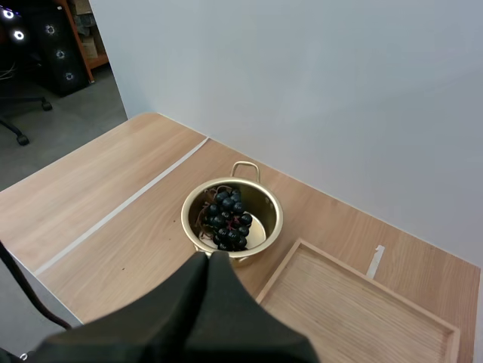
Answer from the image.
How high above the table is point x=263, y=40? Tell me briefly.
Its height is 26.9 cm.

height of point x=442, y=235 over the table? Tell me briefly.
It's 3.1 cm up.

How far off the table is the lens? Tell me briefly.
The camera is at 44.8 cm.

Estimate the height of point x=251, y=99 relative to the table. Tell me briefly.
Its height is 15.2 cm.

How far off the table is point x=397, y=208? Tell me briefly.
Its height is 4.4 cm.

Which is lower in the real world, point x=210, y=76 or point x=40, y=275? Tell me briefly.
Point x=40, y=275 is lower.

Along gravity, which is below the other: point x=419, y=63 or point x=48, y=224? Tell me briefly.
It's point x=48, y=224.

